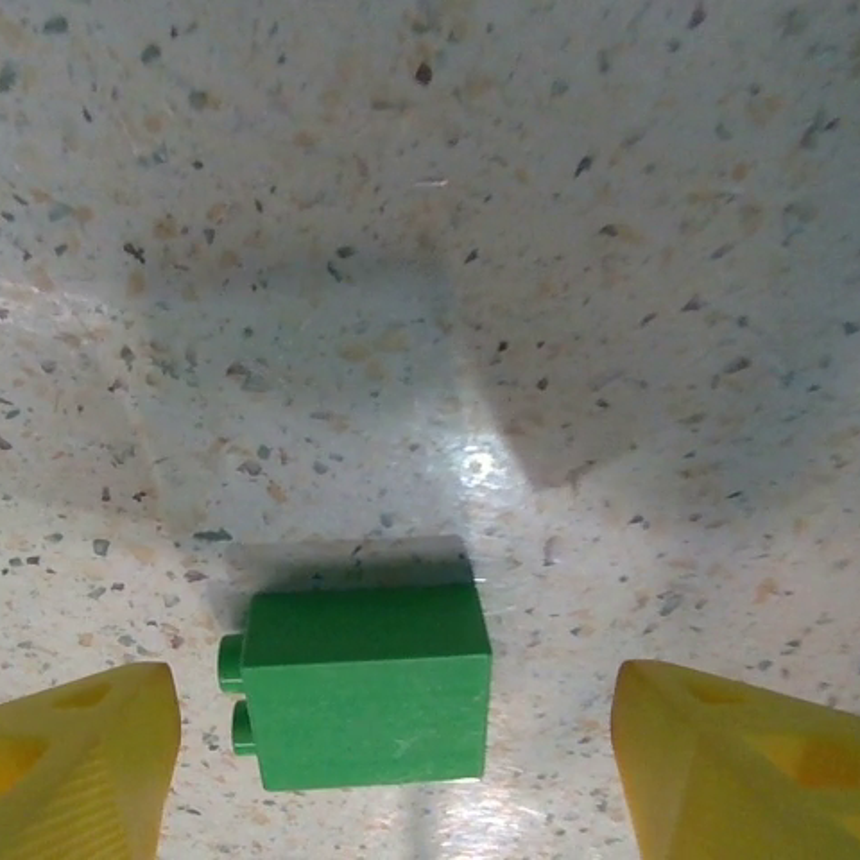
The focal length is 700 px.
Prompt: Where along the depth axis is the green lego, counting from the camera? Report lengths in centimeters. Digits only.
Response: 10.8

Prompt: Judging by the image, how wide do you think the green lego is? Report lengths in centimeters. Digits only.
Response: 3.8

